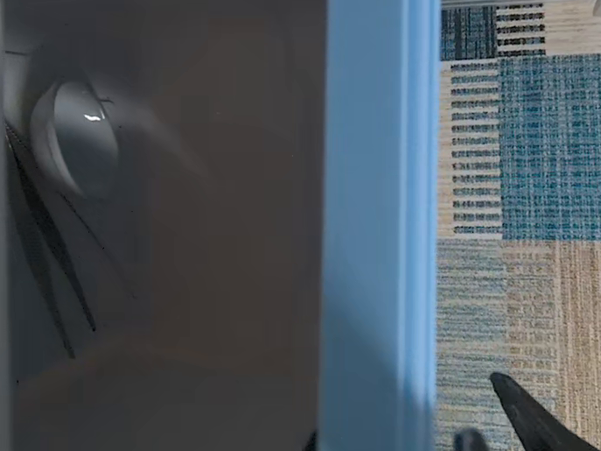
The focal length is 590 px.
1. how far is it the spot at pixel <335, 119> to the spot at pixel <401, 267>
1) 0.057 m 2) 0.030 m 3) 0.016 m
3
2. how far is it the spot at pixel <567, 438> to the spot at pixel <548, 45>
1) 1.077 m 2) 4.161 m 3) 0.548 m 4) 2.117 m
3
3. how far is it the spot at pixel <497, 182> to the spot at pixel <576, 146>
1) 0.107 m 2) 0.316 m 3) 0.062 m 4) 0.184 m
1
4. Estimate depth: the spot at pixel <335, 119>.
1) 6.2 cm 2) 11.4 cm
1
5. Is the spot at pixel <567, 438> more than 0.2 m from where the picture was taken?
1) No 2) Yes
2
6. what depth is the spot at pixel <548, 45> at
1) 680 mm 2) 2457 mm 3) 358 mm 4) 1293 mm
1
